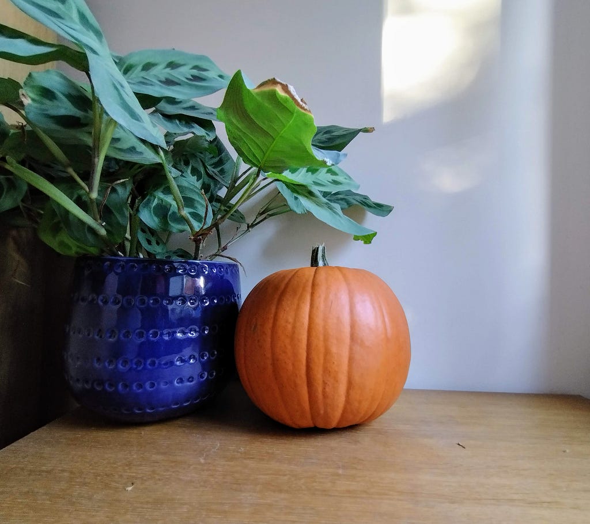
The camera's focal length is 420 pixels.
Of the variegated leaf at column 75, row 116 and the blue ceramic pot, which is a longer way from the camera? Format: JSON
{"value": "blue ceramic pot"}
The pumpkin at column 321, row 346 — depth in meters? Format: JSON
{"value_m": 0.385}
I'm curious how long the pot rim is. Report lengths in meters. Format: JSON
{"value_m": 0.155}
